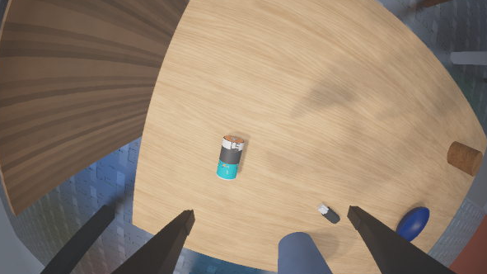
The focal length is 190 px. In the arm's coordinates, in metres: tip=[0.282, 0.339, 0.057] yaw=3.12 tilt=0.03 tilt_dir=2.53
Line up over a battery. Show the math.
Battery: pixel (230, 158)
Going straight down, the gripper lands at: (260, 141)
Gap right in the image ≈ -0.037 m
Gap up in the image ≈ -0.012 m
Image right, in the arm's axes = (cos(yaw), sin(yaw)) = (cos(3.12), sin(3.12)) = (-1.000, 0.022)
Image up, in the arm's axes = (-sin(yaw), cos(yaw)) = (-0.022, -1.000)
Move = gap right · image right + gap up · image up = -0.037 · (-1.000, 0.022) + (-0.012) · (-0.022, -1.000) = (0.037, 0.011) m
Goal = tip + move = (0.282, 0.339) + (0.037, 0.011) = (0.319, 0.350) m
Length of the move = √(0.037² + 0.011²) = 0.039 m
Lined up before moving (within 0.02 m)? 0.039 ≥ 0.02, so no
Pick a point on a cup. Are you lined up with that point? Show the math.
Cup: pixel (301, 266)
Going straight down, the gripper lands at: (260, 141)
Gap right in the image ≈ 0.052 m
Gap up in the image ≈ -0.149 m
Image right, in the arm's axes = (cos(yaw), sin(yaw)) = (cos(3.12), sin(3.12)) = (-1.000, 0.022)
Image up, in the arm's axes = (-sin(yaw), cos(yaw)) = (-0.022, -1.000)
Move = gap right · image right + gap up · image up = 0.052 · (-1.000, 0.022) + (-0.149) · (-0.022, -1.000) = (-0.049, 0.150) m
Goal = tip + move = (0.282, 0.339) + (-0.049, 0.150) = (0.233, 0.489) m
Length of the move = √((-0.049)² + 0.150²) = 0.158 m
Lined up (within 0.02 m)? 0.158 ≥ 0.02, so no
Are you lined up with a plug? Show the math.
Plug: pixel (329, 214)
Going straight down, the gripper lands at: (260, 141)
Gap right in the image ≈ 0.109 m
Gap up in the image ≈ -0.115 m
Image right, in the arm's axes = (cos(yaw), sin(yaw)) = (cos(3.12), sin(3.12)) = (-1.000, 0.022)
Image up, in the arm's axes = (-sin(yaw), cos(yaw)) = (-0.022, -1.000)
Move = gap right · image right + gap up · image up = 0.109 · (-1.000, 0.022) + (-0.115) · (-0.022, -1.000) = (-0.106, 0.117) m
Goal = tip + move = (0.282, 0.339) + (-0.106, 0.117) = (0.176, 0.456) m
Length of the move = √((-0.106)² + 0.117²) = 0.158 m
Lined up (within 0.02 m)? 0.158 ≥ 0.02, so no
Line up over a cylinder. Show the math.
Cylinder: pixel (465, 158)
Going straight down, the gripper lands at: (260, 141)
Gap right in the image ≈ 0.409 m
Gap up in the image ≈ -0.024 m
Image right, in the arm's axes = (cos(yaw), sin(yaw)) = (cos(3.12), sin(3.12)) = (-1.000, 0.022)
Image up, in the arm's axes = (-sin(yaw), cos(yaw)) = (-0.022, -1.000)
Move = gap right · image right + gap up · image up = 0.409 · (-1.000, 0.022) + (-0.024) · (-0.022, -1.000) = (-0.408, 0.033) m
Goal = tip + move = (0.282, 0.339) + (-0.408, 0.033) = (-0.126, 0.372) m
Length of the move = √((-0.408)² + 0.033²) = 0.409 m
Lined up before moving (within 0.02 m)? 0.409 ≥ 0.02, so no
